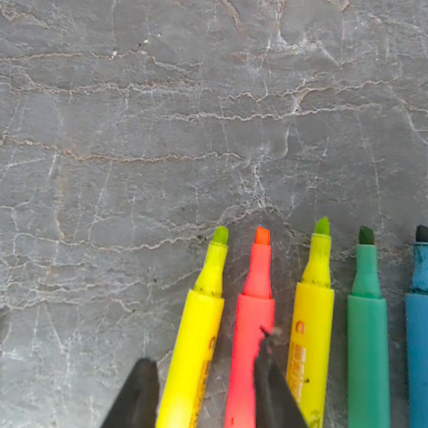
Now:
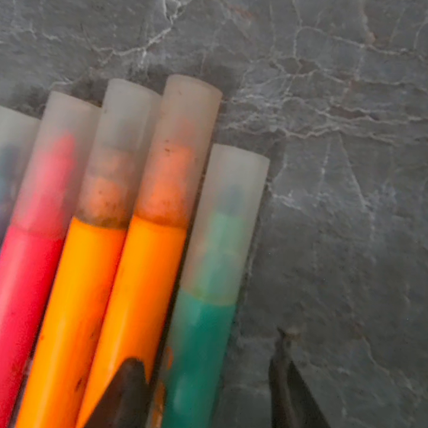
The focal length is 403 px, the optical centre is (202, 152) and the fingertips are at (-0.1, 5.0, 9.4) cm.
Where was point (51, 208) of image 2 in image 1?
out of view
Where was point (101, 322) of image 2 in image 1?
out of view
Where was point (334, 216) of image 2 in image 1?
[43, 360]
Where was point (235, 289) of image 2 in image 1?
out of view
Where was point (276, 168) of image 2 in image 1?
[4, 333]
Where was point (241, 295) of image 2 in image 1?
out of view
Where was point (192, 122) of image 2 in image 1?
out of view
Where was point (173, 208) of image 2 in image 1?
out of view
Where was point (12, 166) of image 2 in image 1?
out of view
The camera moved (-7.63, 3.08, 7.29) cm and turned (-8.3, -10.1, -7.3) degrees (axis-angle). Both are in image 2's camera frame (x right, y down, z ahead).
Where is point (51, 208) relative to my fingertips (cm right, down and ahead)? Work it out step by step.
Same point in image 1: out of view, so can't triangulate
Depth ≈ 10.6 cm
Right of the camera = (x - centre x) × depth / focal length = (51 - 202) × 10.6 / 403 = -4.0 cm
Down from the camera = (y - centre y) × depth / focal length = (208 - 152) × 10.6 / 403 = 1.5 cm
Offset = (right, down, depth) - fingertips = (-4.0, 1.5, 10.6) - (-0.1, 5.0, 9.4) = (-3.9, -3.5, 1.2) cm
Between the fingers? no
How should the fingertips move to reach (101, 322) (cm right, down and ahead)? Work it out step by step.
Same point in image 1: out of view, so can't triangulate
Depth ≈ 10.4 cm
Right of the camera ≈ -2.6 cm
Down from the camera ≈ 4.1 cm
Offset = (right, down, depth) - fingertips = (-2.6, 4.1, 10.4) - (-0.1, 5.0, 9.4) = (-2.5, -0.9, 1.0) cm
Between the fingers? maybe
